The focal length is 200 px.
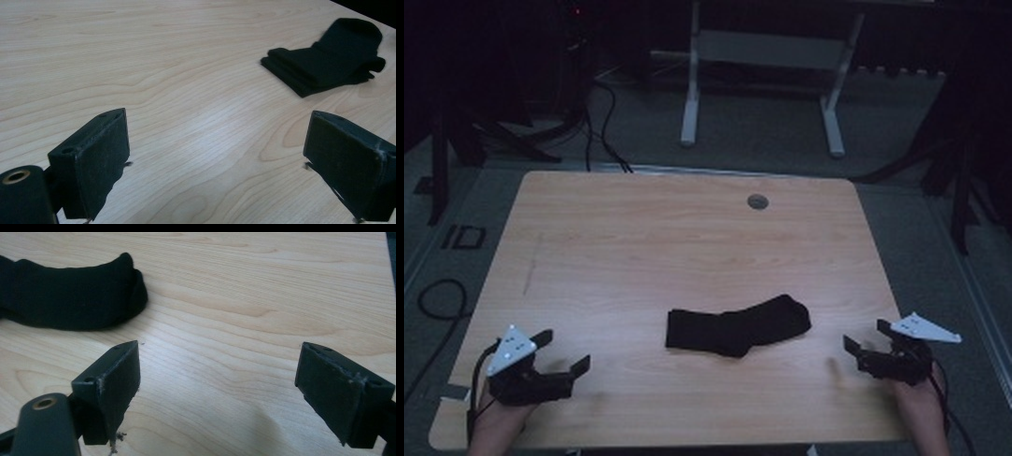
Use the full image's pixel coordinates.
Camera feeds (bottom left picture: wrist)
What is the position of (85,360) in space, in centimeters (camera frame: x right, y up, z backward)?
(-8.3, -1.2, -15.0)

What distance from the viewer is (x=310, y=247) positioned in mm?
224

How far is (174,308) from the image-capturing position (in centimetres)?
17.8

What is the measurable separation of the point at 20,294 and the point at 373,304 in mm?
312

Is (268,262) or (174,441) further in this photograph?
(268,262)

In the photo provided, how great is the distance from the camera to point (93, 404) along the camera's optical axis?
0.213 feet

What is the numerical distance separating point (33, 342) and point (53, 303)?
3.8 centimetres

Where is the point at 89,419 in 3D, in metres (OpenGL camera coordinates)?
(-0.035, -0.025, -0.067)

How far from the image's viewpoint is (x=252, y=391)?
12.9cm

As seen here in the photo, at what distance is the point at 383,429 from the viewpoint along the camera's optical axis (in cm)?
6.3

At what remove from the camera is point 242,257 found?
218mm

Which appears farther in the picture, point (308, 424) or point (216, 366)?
point (216, 366)

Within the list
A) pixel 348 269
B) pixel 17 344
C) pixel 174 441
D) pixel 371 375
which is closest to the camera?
pixel 371 375

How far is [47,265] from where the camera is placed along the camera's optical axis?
23.1cm

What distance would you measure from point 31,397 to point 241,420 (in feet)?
0.454

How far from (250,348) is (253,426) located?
0.055m

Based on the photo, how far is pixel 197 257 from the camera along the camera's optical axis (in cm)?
22.3
